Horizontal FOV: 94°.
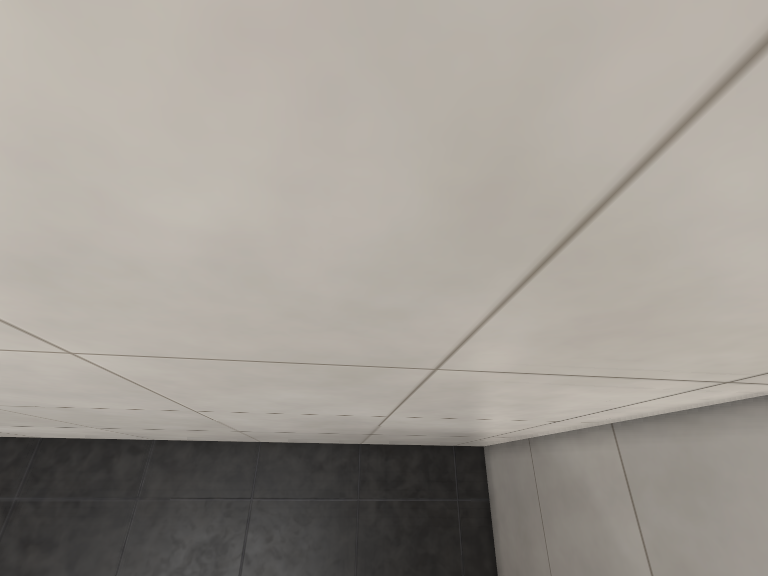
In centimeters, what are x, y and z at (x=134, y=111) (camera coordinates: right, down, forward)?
(-6.6, -4.7, 9.5)

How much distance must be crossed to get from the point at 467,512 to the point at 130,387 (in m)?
1.018

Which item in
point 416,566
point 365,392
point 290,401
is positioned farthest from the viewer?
point 416,566

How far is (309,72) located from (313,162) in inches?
1.10

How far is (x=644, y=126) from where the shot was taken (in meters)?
0.098

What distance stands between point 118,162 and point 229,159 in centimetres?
3.5

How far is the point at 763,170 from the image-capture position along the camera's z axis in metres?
0.111

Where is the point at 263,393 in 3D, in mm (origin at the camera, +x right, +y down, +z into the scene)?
(-143, 126, 427)

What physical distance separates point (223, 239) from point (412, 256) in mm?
79

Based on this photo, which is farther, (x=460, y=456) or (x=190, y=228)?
(x=460, y=456)

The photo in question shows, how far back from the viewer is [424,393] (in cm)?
41.9

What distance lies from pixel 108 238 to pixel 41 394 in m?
0.458

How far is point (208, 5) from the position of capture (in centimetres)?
7.3

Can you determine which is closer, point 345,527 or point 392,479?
point 345,527

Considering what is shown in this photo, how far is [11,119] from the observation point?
0.097 m

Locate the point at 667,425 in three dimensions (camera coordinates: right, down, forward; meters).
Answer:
(0.417, 0.202, 0.528)

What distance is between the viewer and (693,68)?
0.084 metres

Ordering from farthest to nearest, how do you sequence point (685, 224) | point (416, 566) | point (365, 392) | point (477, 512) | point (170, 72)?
point (477, 512), point (416, 566), point (365, 392), point (685, 224), point (170, 72)

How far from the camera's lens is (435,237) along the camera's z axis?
0.144 metres

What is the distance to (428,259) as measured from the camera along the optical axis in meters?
0.159

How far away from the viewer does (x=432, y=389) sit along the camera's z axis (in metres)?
0.399

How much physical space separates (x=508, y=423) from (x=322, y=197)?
2.115 ft
